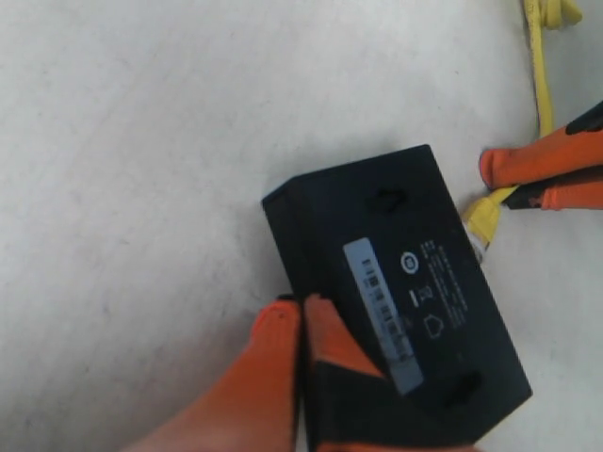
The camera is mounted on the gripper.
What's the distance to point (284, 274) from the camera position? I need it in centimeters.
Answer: That's 13.8 centimeters.
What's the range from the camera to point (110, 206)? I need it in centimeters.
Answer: Its depth is about 12.1 centimeters.
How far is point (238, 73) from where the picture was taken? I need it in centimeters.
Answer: That's 15.1 centimeters.
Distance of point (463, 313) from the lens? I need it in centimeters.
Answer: 13.2 centimeters, roughly.
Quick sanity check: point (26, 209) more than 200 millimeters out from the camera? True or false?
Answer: false
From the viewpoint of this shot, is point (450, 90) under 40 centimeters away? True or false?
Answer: true
